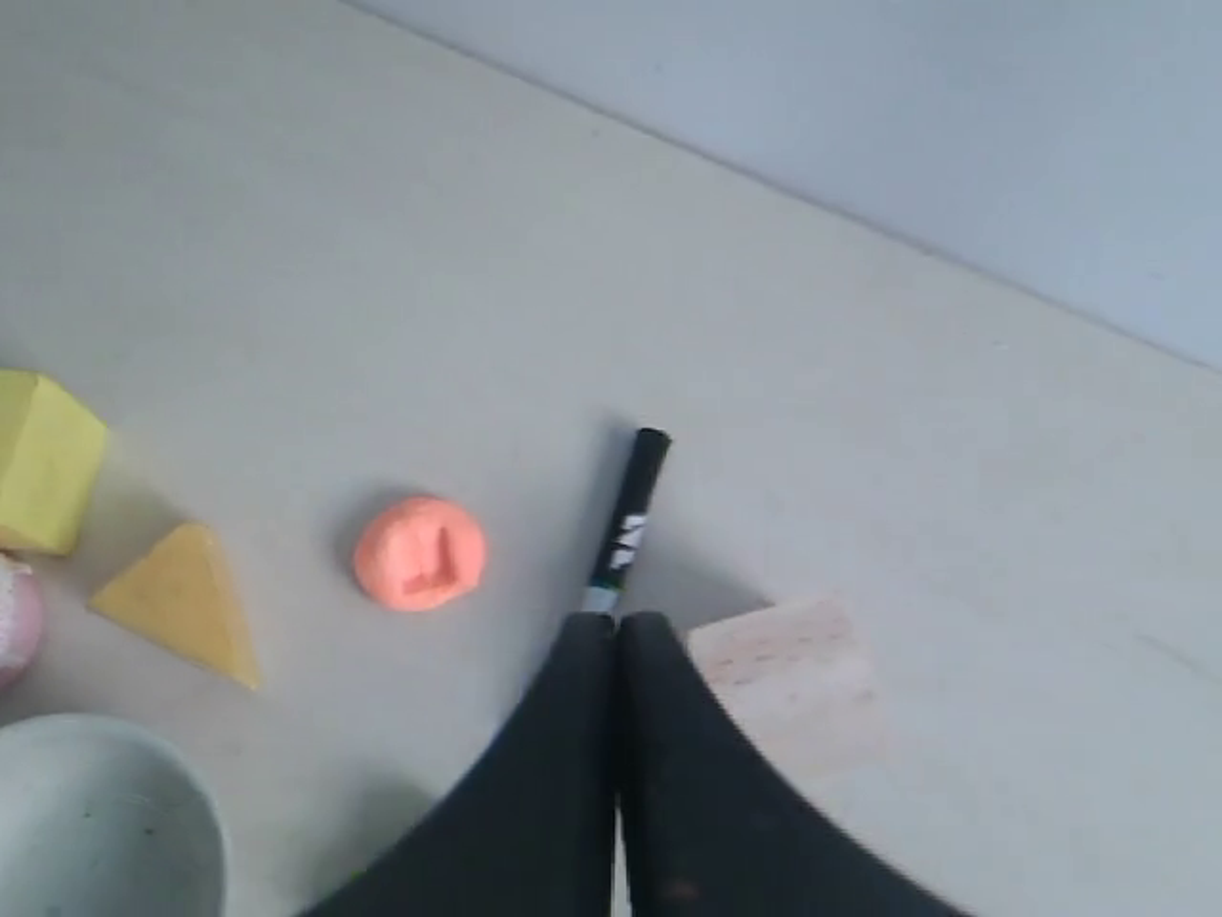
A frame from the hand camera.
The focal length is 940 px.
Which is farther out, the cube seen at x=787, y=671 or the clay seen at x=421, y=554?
The clay.

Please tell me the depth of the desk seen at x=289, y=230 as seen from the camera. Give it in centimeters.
I'd estimate 47.1 cm.

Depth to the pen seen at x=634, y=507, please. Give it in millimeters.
410 mm from the camera.

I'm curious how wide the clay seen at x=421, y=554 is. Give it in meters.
I'd say 0.057 m.

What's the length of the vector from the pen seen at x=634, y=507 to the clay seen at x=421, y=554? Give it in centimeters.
roughly 9.4 cm

